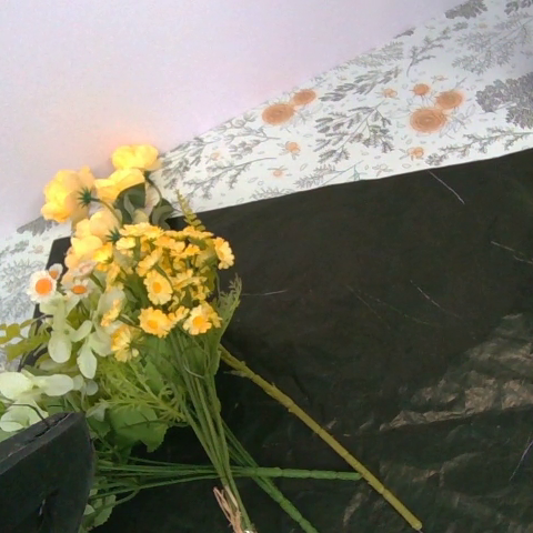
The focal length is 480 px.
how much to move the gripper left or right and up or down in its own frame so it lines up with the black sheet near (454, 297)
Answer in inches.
right by 4.6 inches / down by 4.9 inches

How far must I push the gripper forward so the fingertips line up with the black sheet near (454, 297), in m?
0.287 meters

